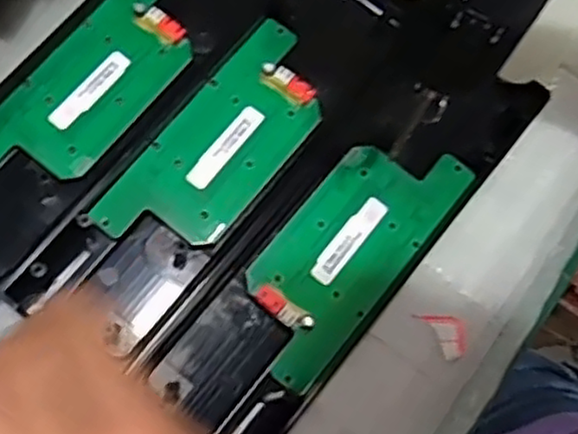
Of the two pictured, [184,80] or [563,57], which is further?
[563,57]

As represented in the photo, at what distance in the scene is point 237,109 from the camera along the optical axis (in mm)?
346

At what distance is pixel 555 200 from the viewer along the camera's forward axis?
37.0cm

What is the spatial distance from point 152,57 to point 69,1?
5.8cm

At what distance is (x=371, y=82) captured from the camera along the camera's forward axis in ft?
1.207

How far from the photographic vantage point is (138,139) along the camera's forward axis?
0.331 m

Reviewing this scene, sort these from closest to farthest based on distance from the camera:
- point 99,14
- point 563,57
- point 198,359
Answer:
point 198,359, point 99,14, point 563,57

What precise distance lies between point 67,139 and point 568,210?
0.250 m

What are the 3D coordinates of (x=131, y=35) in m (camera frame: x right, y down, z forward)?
(-0.079, -0.091, 0.346)

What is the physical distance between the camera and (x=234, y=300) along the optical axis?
12.60 inches

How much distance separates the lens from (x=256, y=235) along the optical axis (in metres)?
0.337

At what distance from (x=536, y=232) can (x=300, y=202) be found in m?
0.117

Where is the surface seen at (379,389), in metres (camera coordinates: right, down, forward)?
(0.041, 0.080, 0.324)

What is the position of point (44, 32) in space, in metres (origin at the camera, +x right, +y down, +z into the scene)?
(-0.127, -0.096, 0.351)

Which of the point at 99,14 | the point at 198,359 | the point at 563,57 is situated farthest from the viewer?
the point at 563,57

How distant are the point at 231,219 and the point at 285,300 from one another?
48 mm

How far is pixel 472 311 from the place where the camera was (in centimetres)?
34.8

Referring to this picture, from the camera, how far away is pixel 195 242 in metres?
0.326

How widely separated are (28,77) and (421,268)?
0.214 metres

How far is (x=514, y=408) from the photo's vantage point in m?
0.528

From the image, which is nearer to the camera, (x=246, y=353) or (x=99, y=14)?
(x=246, y=353)

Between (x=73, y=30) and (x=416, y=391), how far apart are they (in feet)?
0.796
